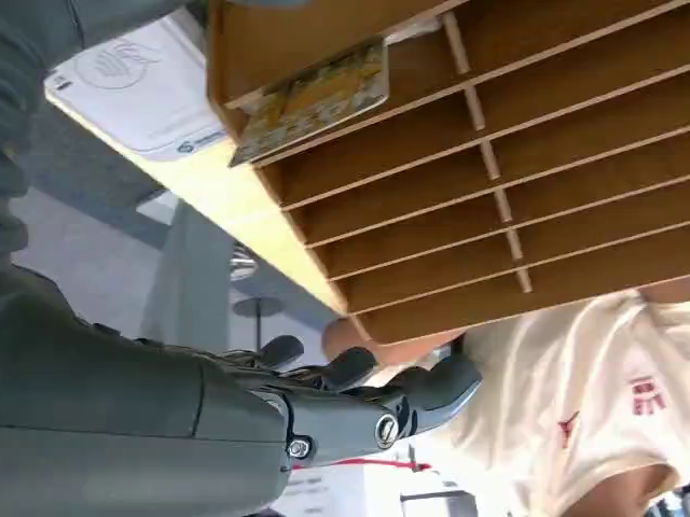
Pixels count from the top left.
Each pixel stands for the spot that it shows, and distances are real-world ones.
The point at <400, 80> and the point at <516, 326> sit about 679 millimetres from each other.
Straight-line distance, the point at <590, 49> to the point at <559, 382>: 677 millimetres.
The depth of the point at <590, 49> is 192 millimetres.
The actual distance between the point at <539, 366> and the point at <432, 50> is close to 680 millimetres.
